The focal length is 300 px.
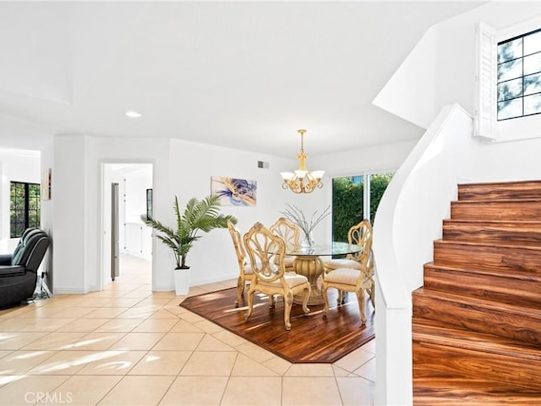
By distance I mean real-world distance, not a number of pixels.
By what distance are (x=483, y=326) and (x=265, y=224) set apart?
14.7ft

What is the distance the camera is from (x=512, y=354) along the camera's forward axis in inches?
62.0

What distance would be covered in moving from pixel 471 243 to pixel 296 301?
89.0 inches

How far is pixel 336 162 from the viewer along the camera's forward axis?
608 cm

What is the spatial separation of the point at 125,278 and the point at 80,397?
391 cm

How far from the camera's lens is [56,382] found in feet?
7.21

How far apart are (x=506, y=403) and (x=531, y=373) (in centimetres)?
25

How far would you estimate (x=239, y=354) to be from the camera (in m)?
2.58

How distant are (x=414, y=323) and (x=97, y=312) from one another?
3.53m

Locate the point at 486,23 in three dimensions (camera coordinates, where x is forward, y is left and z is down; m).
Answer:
(3.67, -2.72, -2.26)

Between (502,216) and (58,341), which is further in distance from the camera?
(58,341)

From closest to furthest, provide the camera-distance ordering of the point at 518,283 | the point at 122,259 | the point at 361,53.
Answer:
the point at 518,283 → the point at 361,53 → the point at 122,259

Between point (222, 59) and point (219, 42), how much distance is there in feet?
0.72

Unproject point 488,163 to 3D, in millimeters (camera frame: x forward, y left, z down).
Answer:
(3665, -2741, -502)

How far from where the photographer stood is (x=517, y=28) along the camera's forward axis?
3.63m

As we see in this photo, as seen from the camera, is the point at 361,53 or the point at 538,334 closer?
the point at 538,334

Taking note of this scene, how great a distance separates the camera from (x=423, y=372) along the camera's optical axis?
1.77 metres

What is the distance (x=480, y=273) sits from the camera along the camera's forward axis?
2.00 metres

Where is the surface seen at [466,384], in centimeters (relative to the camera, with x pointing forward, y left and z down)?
(163, -109, 101)

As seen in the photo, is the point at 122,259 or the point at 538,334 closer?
the point at 538,334

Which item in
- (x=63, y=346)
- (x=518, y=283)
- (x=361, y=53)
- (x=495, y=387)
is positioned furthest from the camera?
(x=63, y=346)

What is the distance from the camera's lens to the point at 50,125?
4.08m

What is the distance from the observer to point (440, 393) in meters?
1.57
